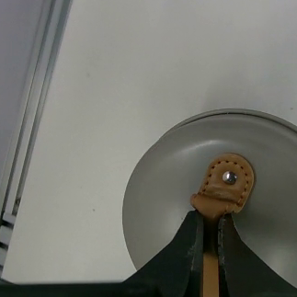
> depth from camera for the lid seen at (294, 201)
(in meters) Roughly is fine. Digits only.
0.14
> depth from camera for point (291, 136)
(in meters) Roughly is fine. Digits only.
0.14
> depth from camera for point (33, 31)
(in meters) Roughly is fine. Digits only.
0.48
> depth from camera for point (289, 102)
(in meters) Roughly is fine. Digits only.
0.34
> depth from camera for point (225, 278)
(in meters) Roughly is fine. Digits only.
0.08
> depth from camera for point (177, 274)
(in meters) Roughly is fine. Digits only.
0.08
